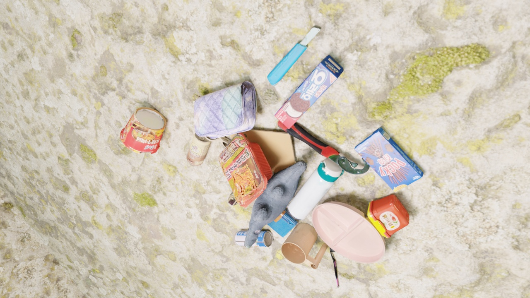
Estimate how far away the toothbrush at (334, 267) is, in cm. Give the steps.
Edges: (330, 247), (338, 287)
Actual size across the view ~ 13.1 cm
Apparent size = sqrt((338 - 330)**2 + (287 - 247)**2) = 41 px
Focal length ~ 380 px
Distance = focal length * actual size / apparent size = 380 * 13.1 / 41 = 121.4 cm
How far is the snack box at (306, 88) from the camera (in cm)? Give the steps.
Edges: (336, 62), (280, 122)
Actual size across the view ~ 20.7 cm
Apparent size = sqrt((336 - 280)**2 + (122 - 62)**2) = 82 px
Distance = focal length * actual size / apparent size = 380 * 20.7 / 82 = 95.9 cm
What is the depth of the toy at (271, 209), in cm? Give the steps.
Edges: (303, 160), (244, 245)
Actual size across the view ~ 30.3 cm
Apparent size = sqrt((303 - 244)**2 + (245 - 160)**2) = 103 px
Distance = focal length * actual size / apparent size = 380 * 30.3 / 103 = 111.8 cm
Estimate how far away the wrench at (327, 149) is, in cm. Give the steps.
Edges: (277, 122), (365, 172)
Actual size across the view ~ 26.9 cm
Apparent size = sqrt((365 - 277)**2 + (172 - 122)**2) = 101 px
Distance = focal length * actual size / apparent size = 380 * 26.9 / 101 = 101.2 cm
